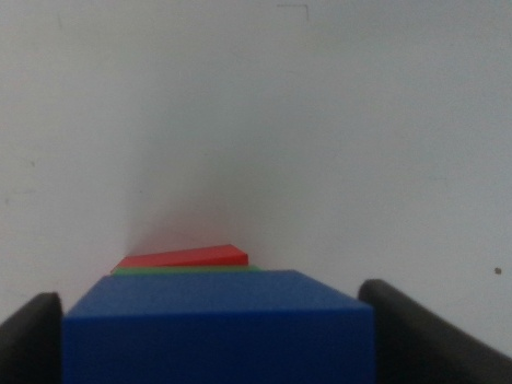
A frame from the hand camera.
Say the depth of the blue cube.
roughly 0.100 m
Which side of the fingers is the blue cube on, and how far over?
right: 0.003 m
